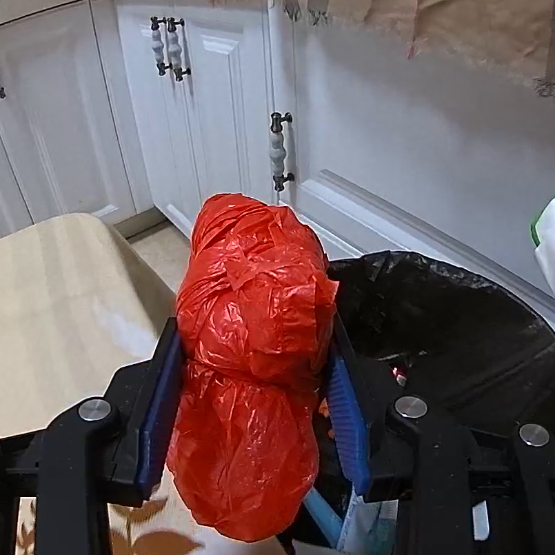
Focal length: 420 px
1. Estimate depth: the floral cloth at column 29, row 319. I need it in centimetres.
about 21.5 cm
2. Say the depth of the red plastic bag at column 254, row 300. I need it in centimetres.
about 9.5 cm
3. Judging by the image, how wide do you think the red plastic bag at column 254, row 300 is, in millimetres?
about 33 mm
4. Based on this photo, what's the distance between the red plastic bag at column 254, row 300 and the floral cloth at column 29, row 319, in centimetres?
about 18.0 cm
